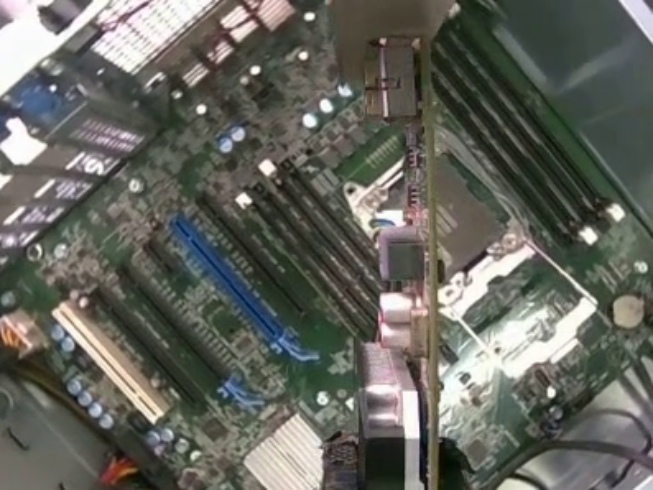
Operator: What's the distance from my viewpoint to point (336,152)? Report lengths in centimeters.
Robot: 37.3 centimeters
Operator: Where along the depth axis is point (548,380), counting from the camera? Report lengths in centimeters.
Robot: 36.3 centimeters
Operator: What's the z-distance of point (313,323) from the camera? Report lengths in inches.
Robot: 14.9 inches
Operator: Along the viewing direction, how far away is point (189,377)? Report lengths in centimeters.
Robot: 38.4 centimeters
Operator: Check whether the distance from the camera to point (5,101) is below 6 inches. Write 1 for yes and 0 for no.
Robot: 0
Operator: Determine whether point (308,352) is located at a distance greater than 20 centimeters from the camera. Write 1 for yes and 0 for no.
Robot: 1
